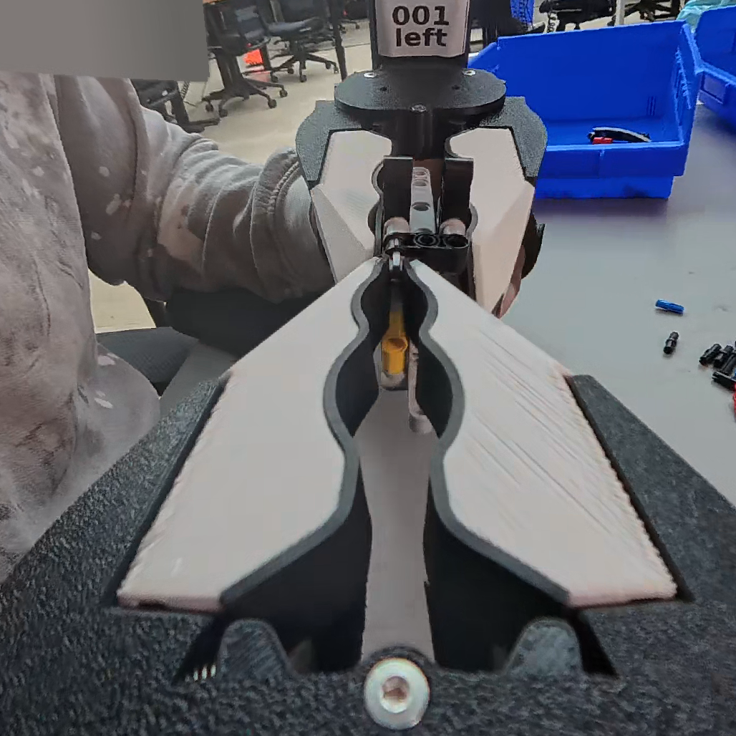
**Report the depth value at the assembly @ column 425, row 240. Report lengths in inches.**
Approx. 6.0 in.

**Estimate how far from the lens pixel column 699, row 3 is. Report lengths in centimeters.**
Approx. 205.0 cm.

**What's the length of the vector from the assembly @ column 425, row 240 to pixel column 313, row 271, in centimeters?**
Approx. 21.5 cm.

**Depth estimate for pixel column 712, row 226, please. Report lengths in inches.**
Approx. 16.5 in.

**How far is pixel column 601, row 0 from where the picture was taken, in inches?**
Approx. 136.9 in.

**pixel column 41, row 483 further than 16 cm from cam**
Yes.

